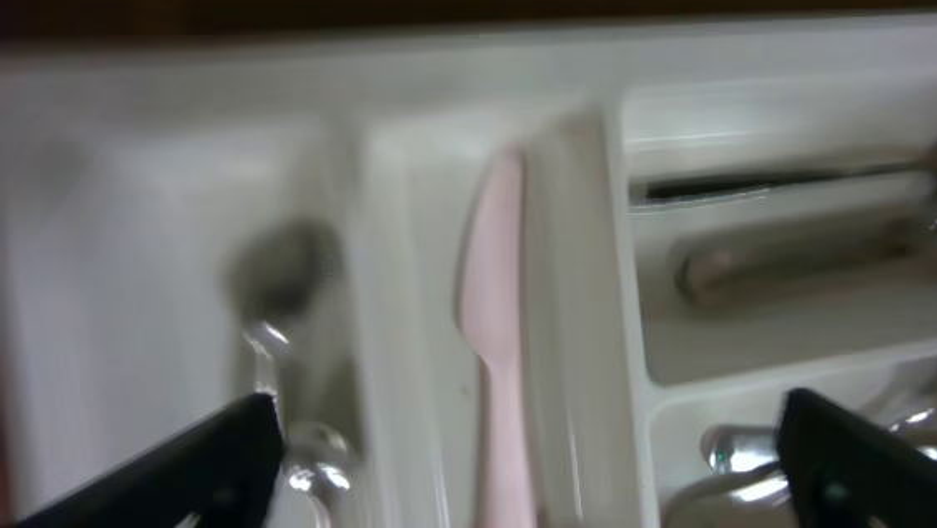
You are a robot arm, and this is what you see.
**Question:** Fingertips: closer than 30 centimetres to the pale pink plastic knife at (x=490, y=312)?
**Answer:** Yes

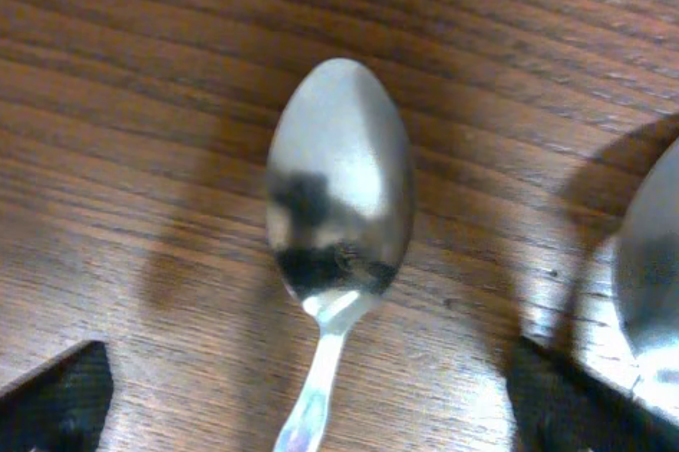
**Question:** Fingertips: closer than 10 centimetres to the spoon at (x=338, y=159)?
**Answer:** Yes

